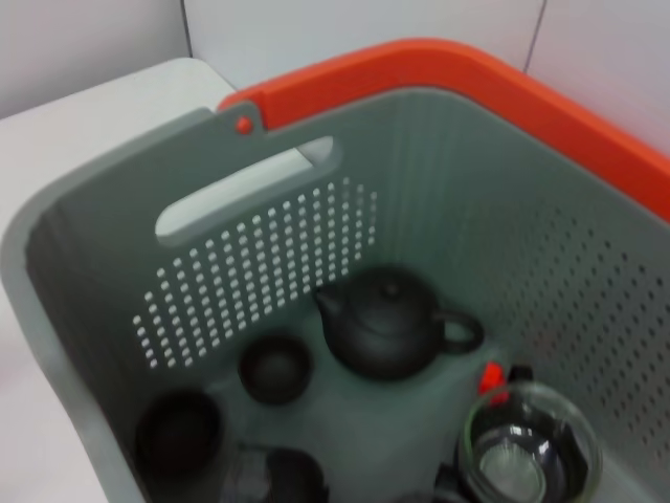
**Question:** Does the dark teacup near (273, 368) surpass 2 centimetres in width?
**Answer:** Yes.

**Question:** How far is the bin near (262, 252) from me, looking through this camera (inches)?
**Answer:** 14.5 inches.

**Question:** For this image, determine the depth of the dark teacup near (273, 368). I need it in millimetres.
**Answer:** 405 millimetres.

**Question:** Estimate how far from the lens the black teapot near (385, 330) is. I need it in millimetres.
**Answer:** 381 millimetres.

